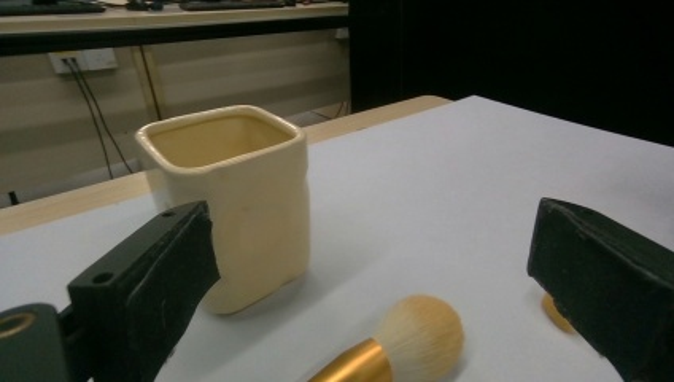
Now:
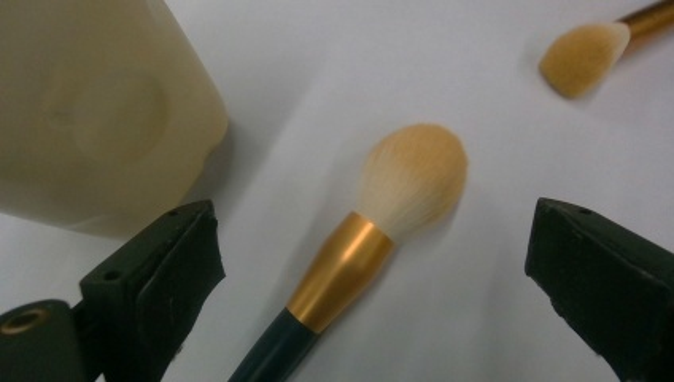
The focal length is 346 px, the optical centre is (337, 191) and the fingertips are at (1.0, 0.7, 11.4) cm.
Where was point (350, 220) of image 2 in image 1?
[366, 342]
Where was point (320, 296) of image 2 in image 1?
out of view
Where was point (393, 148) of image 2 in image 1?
[407, 299]
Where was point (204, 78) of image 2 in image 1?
[307, 231]
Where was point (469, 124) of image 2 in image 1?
[476, 311]
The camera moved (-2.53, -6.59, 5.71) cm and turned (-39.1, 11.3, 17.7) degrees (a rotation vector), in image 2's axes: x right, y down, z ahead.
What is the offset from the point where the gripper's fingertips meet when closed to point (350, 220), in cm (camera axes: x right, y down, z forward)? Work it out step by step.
In image 1: (366, 342)
Lens distortion: small
Corrected for the turn = (366, 342) rotated by (39.1, -11.3, -17.7) degrees = (302, 93)
Disparity in y = 93 - 220 = -127 px
Pixels from centre = 93 - 191 = -98 px
Depth = (focal length * move down - pixels from centre * move ahead) / disparity = (346 * (-6.59) - (-98) * 5.71) / (-127) = (-2280.14 - (-559.58)) / (-127) = -1720.56 / (-127) = 13.5 cm
Right of the camera = (x - centre x) * depth / focal length = (350 - 337) * 13.5 / 346 = 0.5 cm
Down from the camera = (y - centre y) * depth / focal length = (220 - 191) * 13.5 / 346 = 1.1 cm
Offset = (right, down, depth) - fingertips = (0.5, 1.1, 13.5) - (1.0, 0.7, 11.4) = (-0.5, 0.4, 2.1) cm
If I closed now, would that point be between the fingertips? no
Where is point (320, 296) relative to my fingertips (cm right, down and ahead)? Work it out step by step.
In image 1: out of view, so can't triangulate
Depth ≈ 13.0 cm
Right of the camera = (x - centre x) * depth / focal length = (320 - 337) * 13.0 / 346 = -0.6 cm
Down from the camera = (y - centre y) * depth / focal length = (296 - 191) * 13.0 / 346 = 3.9 cm
Offset = (right, down, depth) - fingertips = (-0.6, 3.9, 13.0) - (1.0, 0.7, 11.4) = (-1.6, 3.2, 1.6) cm
If I closed now, would that point be between the fingertips? no
